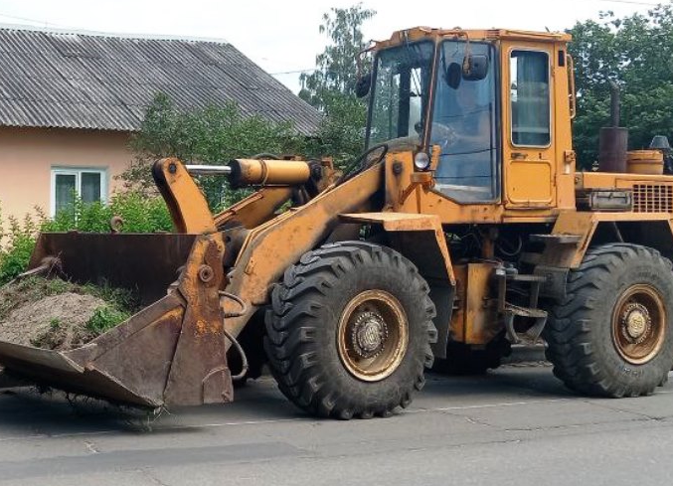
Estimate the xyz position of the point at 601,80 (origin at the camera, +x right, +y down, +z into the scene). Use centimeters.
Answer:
(512, -315, 2307)

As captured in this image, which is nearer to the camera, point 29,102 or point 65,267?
point 65,267

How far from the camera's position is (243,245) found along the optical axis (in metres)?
9.49

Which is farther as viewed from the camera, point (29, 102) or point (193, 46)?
point (193, 46)

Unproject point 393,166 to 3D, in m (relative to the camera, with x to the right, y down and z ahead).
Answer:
(0.49, -0.67, 10.33)

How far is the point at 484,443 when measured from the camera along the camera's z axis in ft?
28.9

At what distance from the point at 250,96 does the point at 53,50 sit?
14.1ft

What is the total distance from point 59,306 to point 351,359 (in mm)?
2346

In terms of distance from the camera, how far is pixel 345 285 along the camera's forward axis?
925 centimetres

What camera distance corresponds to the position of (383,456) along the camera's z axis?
8.18 metres

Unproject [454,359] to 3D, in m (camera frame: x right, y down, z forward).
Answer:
(1.23, 1.21, 12.39)

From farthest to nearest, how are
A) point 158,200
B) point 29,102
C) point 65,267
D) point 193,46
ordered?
point 193,46
point 29,102
point 158,200
point 65,267

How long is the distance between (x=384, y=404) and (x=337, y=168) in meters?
2.75

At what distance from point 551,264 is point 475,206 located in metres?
0.93

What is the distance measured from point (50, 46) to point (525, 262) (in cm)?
1638

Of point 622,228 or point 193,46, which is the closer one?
point 622,228

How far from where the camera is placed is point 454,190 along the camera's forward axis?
1061 cm

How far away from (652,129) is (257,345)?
1319cm

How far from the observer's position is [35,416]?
943cm

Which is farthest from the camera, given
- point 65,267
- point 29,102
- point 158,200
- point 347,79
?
point 347,79

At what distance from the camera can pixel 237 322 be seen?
9.17 metres

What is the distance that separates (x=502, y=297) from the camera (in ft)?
35.2

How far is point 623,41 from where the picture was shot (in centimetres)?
2271
